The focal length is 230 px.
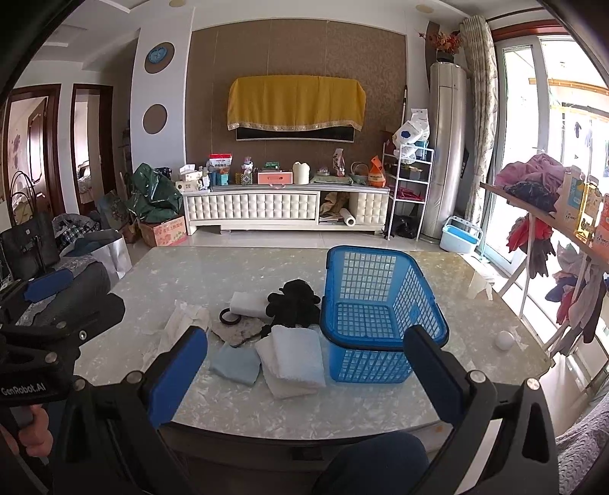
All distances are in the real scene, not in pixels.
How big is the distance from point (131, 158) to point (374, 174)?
238.3 centimetres

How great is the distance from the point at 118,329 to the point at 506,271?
2.364 metres

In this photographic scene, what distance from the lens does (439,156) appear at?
1613 mm

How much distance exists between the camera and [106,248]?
79.9 cm

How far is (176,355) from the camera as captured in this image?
75 millimetres

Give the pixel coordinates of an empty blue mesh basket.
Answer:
[377,315]

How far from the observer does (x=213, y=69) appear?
1.446m

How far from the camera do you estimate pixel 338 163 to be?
1.740 m

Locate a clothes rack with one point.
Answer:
(540, 213)

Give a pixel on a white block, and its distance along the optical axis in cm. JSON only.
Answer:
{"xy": [247, 303], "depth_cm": 46.9}

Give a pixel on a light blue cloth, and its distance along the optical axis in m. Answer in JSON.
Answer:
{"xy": [235, 363], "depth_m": 0.360}

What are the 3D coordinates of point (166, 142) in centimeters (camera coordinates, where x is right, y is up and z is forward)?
(-133.0, 110.9, 172.5)

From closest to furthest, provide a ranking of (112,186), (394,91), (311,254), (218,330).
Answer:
(218,330) → (311,254) → (394,91) → (112,186)

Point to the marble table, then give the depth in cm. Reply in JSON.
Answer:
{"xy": [213, 274], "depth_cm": 60.5}

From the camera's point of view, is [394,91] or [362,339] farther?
[394,91]

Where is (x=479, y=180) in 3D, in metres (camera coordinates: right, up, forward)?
(1.501, 0.685, 1.532)

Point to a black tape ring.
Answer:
(230, 315)

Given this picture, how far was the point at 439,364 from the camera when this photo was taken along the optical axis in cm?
7.1

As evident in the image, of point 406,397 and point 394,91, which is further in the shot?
point 394,91

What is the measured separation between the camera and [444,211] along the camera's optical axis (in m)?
1.779

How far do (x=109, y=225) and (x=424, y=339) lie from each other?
2.895m

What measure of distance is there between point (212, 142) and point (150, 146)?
0.687 metres

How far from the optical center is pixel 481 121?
1296mm
